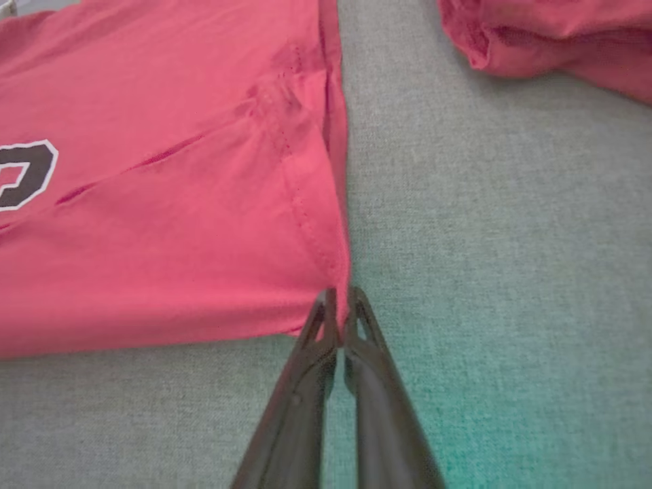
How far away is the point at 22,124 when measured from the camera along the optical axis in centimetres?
18.8

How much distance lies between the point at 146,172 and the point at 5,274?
0.072m

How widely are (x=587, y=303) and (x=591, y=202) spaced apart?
4.1 cm

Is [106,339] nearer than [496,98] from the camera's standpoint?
Yes

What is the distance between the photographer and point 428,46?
17.6cm

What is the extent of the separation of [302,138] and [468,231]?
0.071m

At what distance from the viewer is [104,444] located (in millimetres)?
113

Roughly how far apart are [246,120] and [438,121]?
83mm

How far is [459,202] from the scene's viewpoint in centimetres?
13.1

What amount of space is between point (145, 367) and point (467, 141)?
0.157 meters

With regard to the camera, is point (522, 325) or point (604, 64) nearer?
point (522, 325)

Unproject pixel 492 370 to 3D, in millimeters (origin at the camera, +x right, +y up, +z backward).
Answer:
(55, -42, -105)

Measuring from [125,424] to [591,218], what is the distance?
0.187 meters

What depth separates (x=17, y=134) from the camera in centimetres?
18.5

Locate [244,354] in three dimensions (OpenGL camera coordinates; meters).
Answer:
(-0.030, -0.040, -0.119)

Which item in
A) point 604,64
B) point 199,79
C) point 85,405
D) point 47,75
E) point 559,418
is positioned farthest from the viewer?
point 47,75

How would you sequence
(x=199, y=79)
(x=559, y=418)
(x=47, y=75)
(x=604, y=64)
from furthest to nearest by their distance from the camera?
(x=47, y=75) → (x=199, y=79) → (x=604, y=64) → (x=559, y=418)

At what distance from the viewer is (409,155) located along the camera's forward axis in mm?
144

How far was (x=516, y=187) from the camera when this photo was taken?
0.131 meters

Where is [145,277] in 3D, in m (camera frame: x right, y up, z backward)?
(-0.069, -0.013, -0.129)

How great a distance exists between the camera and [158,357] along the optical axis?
0.123m

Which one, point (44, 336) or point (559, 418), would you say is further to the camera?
point (44, 336)

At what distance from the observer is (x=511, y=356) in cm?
10.6
